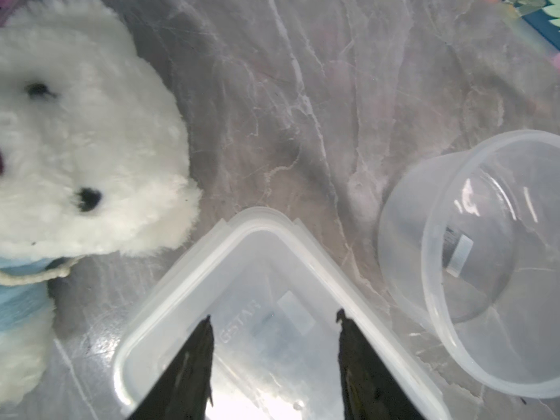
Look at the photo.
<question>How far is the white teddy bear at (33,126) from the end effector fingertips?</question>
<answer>approximately 13.0 cm</answer>
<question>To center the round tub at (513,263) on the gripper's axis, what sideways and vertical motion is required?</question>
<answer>right: 22.3 cm / down: 9.5 cm</answer>
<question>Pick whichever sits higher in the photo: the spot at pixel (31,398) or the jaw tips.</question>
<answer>the jaw tips</answer>
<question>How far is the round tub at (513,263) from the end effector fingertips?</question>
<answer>approximately 27.7 cm</answer>
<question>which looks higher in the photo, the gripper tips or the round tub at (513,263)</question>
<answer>the round tub at (513,263)</answer>
